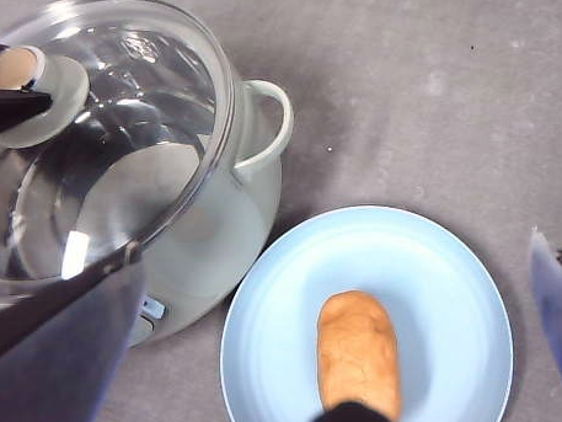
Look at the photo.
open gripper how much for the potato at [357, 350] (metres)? 0.050
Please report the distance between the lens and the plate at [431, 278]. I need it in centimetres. 41.5
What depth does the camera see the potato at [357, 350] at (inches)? 13.6
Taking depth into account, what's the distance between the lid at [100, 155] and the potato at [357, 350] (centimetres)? 29.3
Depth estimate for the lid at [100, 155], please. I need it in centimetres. 49.2
